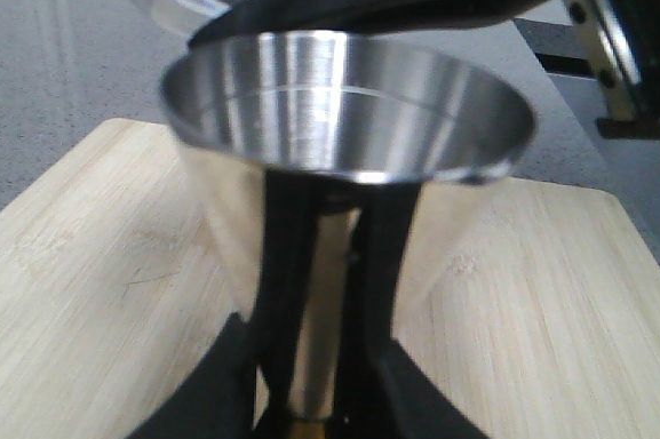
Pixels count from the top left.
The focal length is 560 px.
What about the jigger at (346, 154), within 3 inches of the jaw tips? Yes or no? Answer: yes
